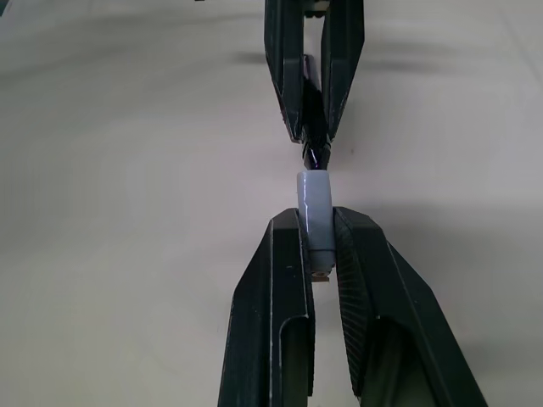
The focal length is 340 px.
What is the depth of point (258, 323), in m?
0.060
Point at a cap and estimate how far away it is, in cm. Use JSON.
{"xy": [313, 204], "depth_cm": 9.4}
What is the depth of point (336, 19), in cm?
13.3
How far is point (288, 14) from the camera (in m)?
0.131
